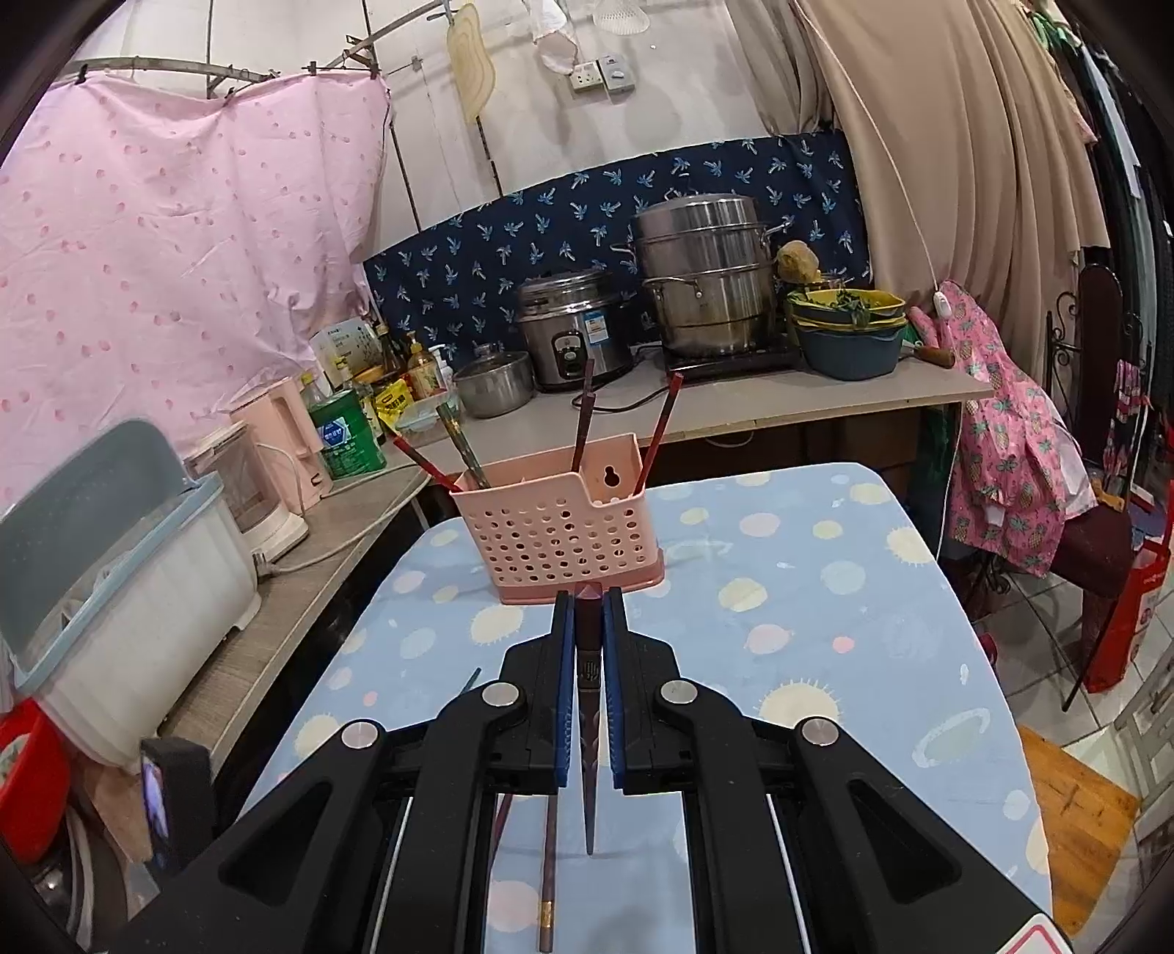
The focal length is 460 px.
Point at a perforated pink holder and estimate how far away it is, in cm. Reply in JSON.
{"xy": [548, 528], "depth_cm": 43.3}
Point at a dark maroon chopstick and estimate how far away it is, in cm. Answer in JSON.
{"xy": [679, 379], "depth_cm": 35.6}
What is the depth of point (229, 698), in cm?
33.7
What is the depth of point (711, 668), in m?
0.347
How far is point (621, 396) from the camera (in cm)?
91.0
